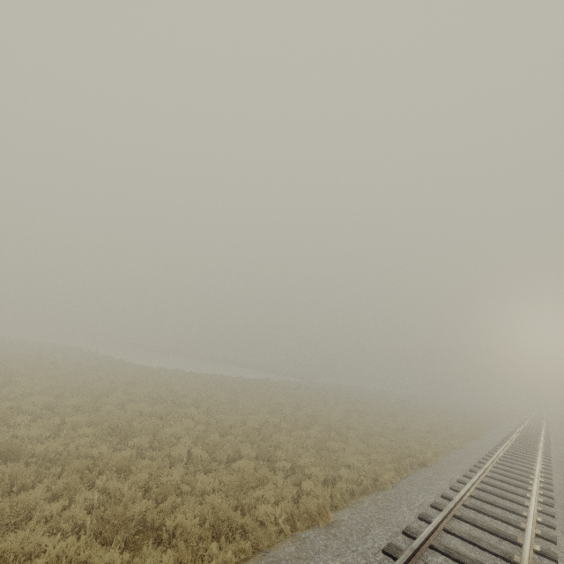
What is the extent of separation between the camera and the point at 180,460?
30.0 feet

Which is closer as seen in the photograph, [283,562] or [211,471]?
[283,562]

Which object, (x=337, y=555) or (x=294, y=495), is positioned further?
(x=294, y=495)

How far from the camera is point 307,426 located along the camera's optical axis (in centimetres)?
1648

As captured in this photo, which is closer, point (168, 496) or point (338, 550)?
point (338, 550)

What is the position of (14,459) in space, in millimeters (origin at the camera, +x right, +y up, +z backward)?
(-7013, -4656, -7395)

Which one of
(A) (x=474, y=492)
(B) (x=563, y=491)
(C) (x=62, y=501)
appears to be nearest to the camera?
(C) (x=62, y=501)

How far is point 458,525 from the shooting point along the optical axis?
22.8 feet

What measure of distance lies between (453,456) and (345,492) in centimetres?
869

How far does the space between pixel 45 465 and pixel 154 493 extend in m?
3.31

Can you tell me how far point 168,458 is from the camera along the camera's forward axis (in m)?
9.27

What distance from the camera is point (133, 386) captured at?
18188 mm

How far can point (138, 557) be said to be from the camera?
4699mm

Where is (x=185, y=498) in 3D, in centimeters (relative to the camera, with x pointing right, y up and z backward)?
(-235, -527, -688)

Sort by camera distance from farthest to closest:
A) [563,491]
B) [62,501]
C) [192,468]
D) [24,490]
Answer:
[563,491] > [192,468] > [24,490] > [62,501]

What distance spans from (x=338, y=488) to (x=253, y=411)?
30.9 feet

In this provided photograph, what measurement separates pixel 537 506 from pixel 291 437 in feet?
29.4

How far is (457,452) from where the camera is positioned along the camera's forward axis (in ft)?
50.1

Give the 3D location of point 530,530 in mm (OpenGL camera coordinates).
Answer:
(5972, -5972, -6789)

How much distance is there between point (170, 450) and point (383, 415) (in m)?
19.6
